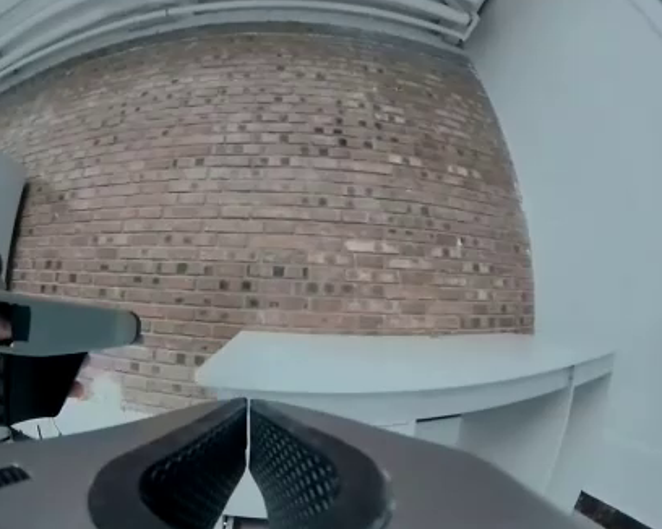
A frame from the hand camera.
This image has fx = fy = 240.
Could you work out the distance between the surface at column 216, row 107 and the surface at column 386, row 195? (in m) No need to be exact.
Approximately 0.87 m

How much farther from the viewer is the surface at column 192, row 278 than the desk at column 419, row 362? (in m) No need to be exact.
Approximately 0.24 m

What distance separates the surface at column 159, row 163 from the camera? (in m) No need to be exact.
Approximately 0.85 m

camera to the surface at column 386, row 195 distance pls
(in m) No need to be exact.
Approximately 1.07 m

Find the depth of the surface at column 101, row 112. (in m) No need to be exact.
Approximately 0.81 m

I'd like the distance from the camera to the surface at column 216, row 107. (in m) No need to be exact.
Approximately 0.96 m

